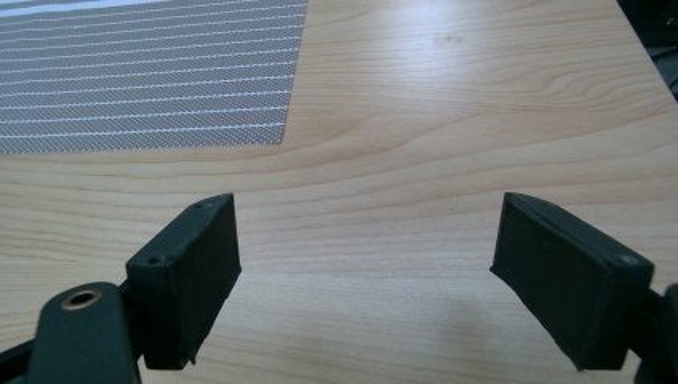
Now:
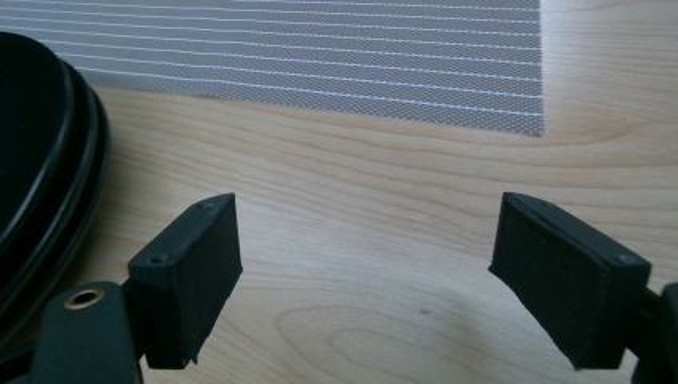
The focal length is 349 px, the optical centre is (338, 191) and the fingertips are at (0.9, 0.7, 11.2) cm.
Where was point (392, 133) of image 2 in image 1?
[153, 163]
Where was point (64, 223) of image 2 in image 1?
out of view
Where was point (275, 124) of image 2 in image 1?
[48, 172]
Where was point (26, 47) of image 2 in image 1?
out of view
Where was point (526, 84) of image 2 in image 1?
[277, 96]
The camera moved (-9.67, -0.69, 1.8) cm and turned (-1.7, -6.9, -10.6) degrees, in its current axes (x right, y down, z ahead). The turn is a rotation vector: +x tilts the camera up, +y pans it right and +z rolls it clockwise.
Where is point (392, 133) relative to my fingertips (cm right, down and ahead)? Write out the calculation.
Same point in image 1: (153, 163)
Lens distortion: small
Without the rotation = (153, 163) rotated by (1.7, 6.9, 10.6) degrees = (212, 126)
Shift in x = 212 - 392 = -180 px
Pixels from centre = 212 - 338 = -126 px
Depth = (focal length * move right - pixels from centre * move ahead) / shift = (349 * (-9.67) - (-126) * 1.8) / (-180) = (-3374.83 - (-226.8)) / (-180) = -3148.03 / (-180) = 17.5 cm
Right of the camera = (x - centre x) * depth / focal length = (392 - 338) * 17.5 / 349 = 2.7 cm
Down from the camera = (y - centre y) * depth / focal length = (133 - 191) * 17.5 / 349 = -2.9 cm
Offset = (right, down, depth) - fingertips = (2.7, -2.9, 17.5) - (0.9, 0.7, 11.2) = (1.8, -3.6, 6.3) cm
Between the fingers? no
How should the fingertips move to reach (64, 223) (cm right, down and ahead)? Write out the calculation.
Same point in image 1: out of view, so can't triangulate
Depth by eye ~ 12.6 cm
Right of the camera = (x - centre x) * depth / focal length = (64 - 338) * 12.6 / 349 = -9.9 cm
Down from the camera = (y - centre y) * depth / focal length = (223 - 191) * 12.6 / 349 = 1.2 cm
Offset = (right, down, depth) - fingertips = (-9.9, 1.2, 12.6) - (0.9, 0.7, 11.2) = (-10.8, 0.5, 1.4) cm
Between the fingers? no
